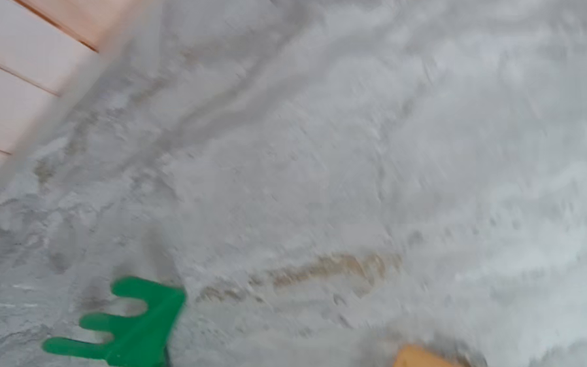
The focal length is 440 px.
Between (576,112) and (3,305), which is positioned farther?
(3,305)

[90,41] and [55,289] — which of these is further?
[90,41]

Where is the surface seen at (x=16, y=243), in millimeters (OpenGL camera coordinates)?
(-206, -45, -350)

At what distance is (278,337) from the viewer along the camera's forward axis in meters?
0.224

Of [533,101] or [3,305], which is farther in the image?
[3,305]

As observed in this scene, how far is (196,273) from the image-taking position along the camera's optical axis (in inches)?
10.24

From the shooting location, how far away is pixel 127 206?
0.301 metres

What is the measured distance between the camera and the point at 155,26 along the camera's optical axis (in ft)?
1.071

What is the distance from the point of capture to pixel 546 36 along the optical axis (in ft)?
0.640

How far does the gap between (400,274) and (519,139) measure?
7.8 cm

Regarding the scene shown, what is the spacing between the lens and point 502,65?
0.201 metres

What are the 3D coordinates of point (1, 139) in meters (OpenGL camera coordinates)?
(-0.239, 0.030, -0.400)

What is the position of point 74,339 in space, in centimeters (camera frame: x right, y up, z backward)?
(-14.4, -9.9, -29.8)

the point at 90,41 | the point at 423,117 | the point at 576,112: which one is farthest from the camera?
the point at 90,41

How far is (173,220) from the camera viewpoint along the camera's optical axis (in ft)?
0.913

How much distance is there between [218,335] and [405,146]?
0.139m

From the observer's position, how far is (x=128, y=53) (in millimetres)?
334

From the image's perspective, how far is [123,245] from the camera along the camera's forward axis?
0.295 metres

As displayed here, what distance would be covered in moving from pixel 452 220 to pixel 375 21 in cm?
10.9

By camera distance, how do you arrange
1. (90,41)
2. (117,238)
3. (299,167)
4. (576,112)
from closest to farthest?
(576,112) < (299,167) < (117,238) < (90,41)

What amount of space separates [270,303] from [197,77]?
0.144 m

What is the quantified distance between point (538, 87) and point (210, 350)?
20.7cm

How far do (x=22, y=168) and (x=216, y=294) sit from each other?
211 millimetres
